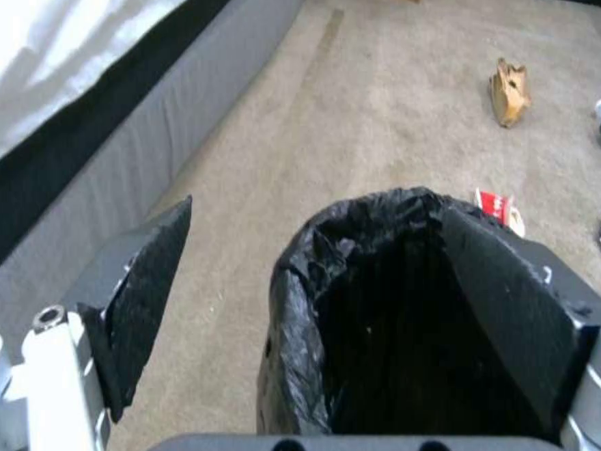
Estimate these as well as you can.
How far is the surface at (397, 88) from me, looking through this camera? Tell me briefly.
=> I'd say 968 mm.
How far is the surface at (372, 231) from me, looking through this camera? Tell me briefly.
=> I'd say 323 mm.
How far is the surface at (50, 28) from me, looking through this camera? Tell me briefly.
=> I'd say 308 mm.
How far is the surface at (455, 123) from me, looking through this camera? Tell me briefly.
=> I'd say 894 mm.
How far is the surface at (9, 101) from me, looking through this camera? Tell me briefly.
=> I'd say 287 mm.
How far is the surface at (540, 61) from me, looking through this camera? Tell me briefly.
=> I'd say 1129 mm.
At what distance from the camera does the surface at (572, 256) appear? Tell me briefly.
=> Its depth is about 670 mm.
